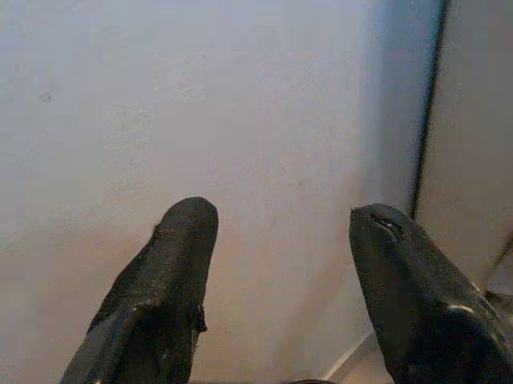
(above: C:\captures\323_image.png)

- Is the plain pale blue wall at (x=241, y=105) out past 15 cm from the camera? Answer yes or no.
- yes
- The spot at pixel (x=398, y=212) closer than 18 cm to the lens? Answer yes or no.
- yes
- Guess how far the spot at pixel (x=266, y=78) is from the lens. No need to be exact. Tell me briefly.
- Maybe 28 cm.
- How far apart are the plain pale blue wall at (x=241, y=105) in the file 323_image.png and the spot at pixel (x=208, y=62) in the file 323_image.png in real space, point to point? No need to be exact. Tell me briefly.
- Best guess: 5 cm.
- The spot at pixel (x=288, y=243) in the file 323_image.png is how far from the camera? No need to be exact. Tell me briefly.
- Approximately 41 cm.
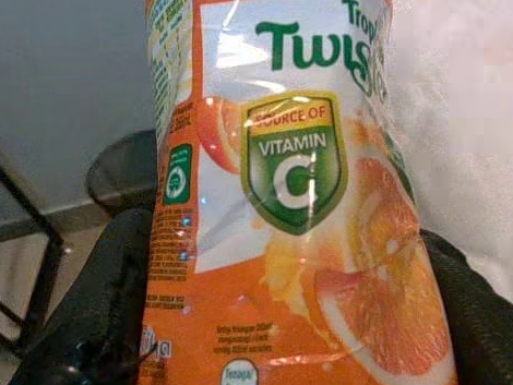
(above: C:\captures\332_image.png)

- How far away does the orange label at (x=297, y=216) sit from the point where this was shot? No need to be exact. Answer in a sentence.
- It's roughly 6 cm from the lens.
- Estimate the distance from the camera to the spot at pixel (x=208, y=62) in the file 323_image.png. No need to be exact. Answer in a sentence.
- The camera is 24 cm from the spot at pixel (x=208, y=62) in the file 323_image.png.
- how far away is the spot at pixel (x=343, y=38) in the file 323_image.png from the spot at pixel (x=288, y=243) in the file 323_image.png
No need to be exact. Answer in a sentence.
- The distance is about 24 cm.
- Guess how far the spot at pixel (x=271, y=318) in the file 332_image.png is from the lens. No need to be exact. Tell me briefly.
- Close to 6 cm.
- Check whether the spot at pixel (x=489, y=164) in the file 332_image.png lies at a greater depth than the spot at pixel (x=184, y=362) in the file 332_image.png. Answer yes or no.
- yes
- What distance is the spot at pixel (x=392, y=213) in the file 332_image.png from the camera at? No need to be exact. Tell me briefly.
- Approximately 7 cm.
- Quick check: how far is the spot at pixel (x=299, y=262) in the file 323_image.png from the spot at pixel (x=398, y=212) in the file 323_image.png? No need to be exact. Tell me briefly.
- Around 37 cm, point to point.
